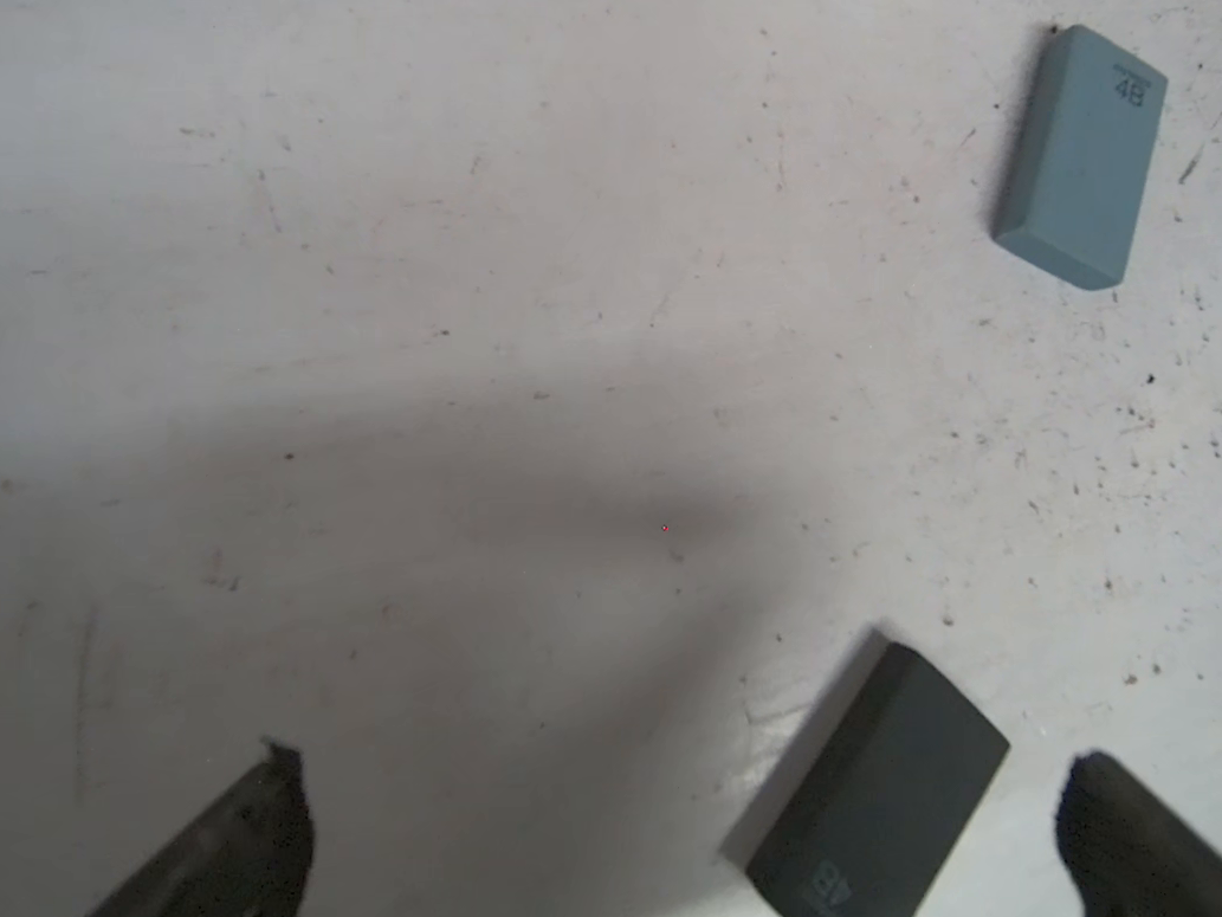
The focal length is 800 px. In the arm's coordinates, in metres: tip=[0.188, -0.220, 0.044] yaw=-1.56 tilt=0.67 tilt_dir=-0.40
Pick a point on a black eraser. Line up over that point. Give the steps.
Black eraser: pixel (877, 828)
Going straight down, the gripper lands at: (607, 704)
Gap right in the picture ≈ 0.042 m
Gap up in the picture ≈ -0.018 m
Picture right, in the arm's axes = (cos(yaw), sin(yaw)) = (cos(-1.56), sin(-1.56)) = (0.011, -1.000)
Picture up, in the arm's axes = (-sin(yaw), cos(yaw)) = (1.000, 0.011)
Move = gap right * picture right + gap up * picture up = 0.042 * (0.011, -1.000) + (-0.018) * (1.000, 0.011) = (-0.018, -0.042) m
Target = tip + move = (0.188, -0.220) + (-0.018, -0.042) = (0.170, -0.262) m
Length of the move = sqrt((-0.018)^2 + (-0.042)^2) = 0.046 m
Already lined up (within 0.02 m)? 0.046 >= 0.02, so no
